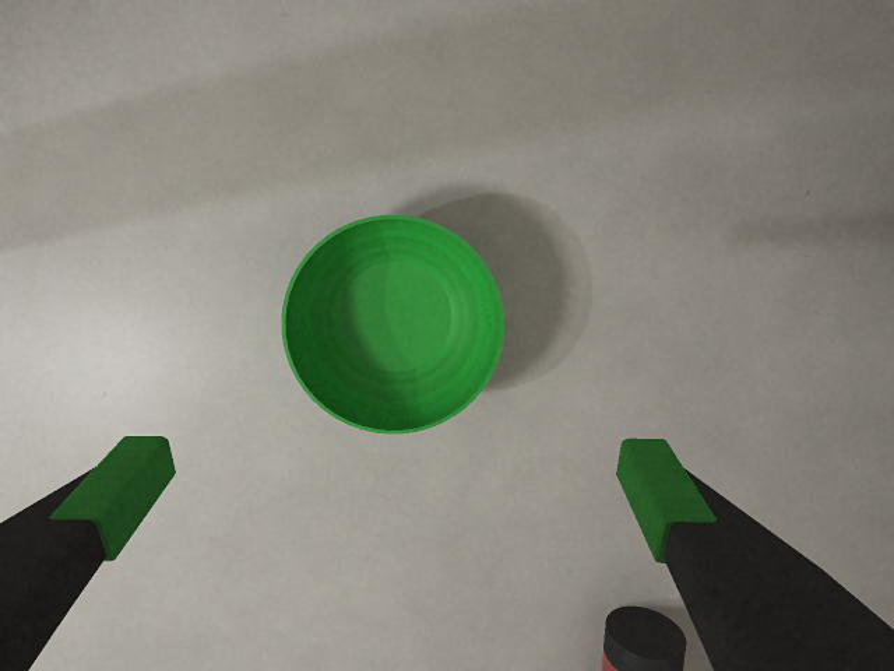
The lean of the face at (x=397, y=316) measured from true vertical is 90 deg.
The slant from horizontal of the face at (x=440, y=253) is 49 deg.
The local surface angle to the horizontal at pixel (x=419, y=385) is 43 deg.
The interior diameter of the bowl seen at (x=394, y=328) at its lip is 0.097 meters.
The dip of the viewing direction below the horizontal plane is 79 deg.
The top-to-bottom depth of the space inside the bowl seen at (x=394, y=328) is 0.035 meters.
